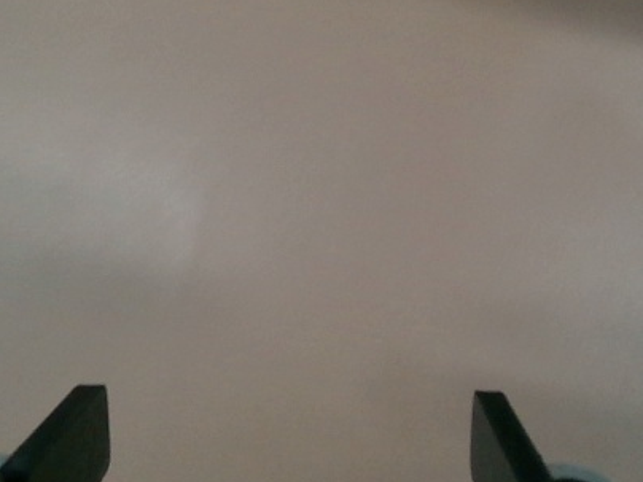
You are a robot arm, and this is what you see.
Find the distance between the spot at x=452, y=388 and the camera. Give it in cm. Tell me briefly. Seen from the camera, the spot at x=452, y=388 lies at a depth of 44.1 centimeters.
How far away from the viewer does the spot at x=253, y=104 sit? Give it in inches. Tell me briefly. The distance from the camera to the spot at x=253, y=104 is 18.1 inches.
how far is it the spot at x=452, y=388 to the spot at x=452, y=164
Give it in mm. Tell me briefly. The 3D distance between the spot at x=452, y=388 and the spot at x=452, y=164 comes to 159 millimeters.
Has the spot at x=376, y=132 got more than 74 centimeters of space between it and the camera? No
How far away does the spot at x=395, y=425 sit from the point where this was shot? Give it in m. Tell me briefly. The distance between the lens and the spot at x=395, y=425 is 0.444 meters.
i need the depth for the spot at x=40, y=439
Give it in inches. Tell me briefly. The spot at x=40, y=439 sits 4.9 inches from the camera.
